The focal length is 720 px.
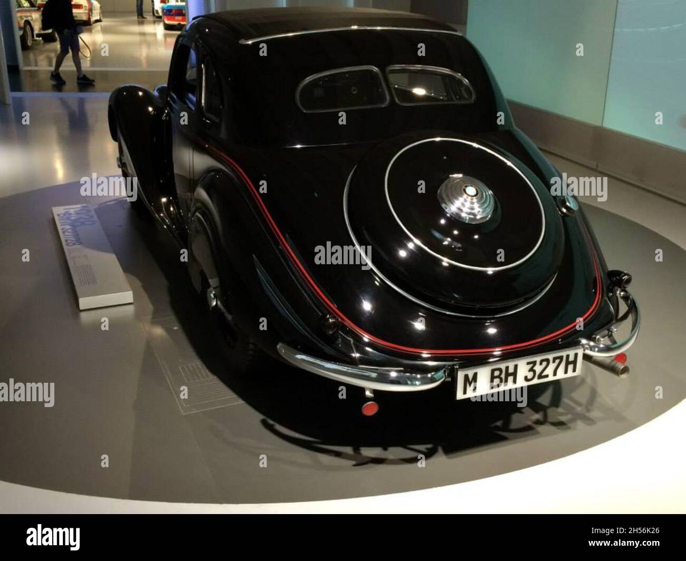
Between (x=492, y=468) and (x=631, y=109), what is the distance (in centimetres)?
487

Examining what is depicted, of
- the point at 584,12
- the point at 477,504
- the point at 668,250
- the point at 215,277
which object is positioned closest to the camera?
the point at 477,504

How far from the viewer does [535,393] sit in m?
3.40

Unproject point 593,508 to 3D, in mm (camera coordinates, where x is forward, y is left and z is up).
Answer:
(2654, -922, -839)

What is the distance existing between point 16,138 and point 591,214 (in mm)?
5944

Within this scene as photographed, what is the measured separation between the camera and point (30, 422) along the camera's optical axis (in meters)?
3.12

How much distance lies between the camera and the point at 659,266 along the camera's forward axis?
15.6 ft

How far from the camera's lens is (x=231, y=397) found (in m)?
3.29

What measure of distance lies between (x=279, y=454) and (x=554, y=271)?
1.36m

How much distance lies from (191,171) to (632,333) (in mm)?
2335

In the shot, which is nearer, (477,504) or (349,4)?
(477,504)

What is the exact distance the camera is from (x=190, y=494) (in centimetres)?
268

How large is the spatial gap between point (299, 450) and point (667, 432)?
1.58m

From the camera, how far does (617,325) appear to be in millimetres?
2996

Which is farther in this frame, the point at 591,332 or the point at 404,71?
the point at 404,71

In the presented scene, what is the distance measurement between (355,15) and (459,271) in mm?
1881

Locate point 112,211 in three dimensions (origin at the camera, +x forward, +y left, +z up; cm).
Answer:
(563, 180, 54)

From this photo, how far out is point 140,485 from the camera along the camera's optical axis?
2723 millimetres

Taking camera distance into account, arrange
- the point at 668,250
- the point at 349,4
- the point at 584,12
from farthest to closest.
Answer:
the point at 349,4
the point at 584,12
the point at 668,250

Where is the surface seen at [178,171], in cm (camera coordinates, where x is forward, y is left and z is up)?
(418, 95, 63)

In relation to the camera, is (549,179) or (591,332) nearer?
(591,332)

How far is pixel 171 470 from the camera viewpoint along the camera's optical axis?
111 inches

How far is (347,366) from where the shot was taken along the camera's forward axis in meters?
2.66
